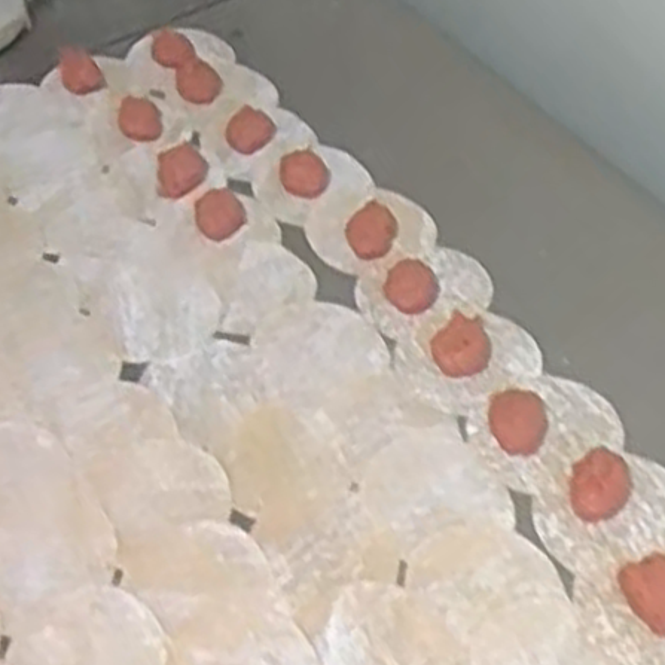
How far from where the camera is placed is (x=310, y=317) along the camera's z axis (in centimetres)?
71.9

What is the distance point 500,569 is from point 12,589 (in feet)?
0.866

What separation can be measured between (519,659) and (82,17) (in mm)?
668

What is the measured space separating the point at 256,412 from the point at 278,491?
0.060 meters

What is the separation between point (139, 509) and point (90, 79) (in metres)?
0.399

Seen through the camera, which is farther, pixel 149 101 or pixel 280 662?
pixel 149 101

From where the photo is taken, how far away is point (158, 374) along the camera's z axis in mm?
689

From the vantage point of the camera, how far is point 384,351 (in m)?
0.702

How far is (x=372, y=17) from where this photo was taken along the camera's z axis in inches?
40.31

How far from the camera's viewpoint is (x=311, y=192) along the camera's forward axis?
781mm

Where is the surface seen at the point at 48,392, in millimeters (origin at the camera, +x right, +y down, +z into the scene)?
(-178, 37, 677)

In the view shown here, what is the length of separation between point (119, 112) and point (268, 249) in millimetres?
183

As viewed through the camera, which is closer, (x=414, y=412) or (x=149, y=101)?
(x=414, y=412)

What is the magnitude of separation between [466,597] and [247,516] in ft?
0.411

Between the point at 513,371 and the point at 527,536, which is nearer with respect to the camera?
the point at 527,536

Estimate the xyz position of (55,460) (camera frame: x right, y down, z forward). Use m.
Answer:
(-0.165, 0.077, 0.650)

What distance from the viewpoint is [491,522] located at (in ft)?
2.033

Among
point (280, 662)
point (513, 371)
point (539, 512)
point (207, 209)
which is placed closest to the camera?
point (280, 662)

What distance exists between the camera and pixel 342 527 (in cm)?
61.9

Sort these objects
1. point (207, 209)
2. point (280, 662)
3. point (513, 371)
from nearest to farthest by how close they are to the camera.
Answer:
1. point (280, 662)
2. point (513, 371)
3. point (207, 209)

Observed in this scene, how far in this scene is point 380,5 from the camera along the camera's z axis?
102.0 centimetres

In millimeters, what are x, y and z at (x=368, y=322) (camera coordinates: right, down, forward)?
(22, -7, 715)

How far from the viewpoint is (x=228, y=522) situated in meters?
0.620
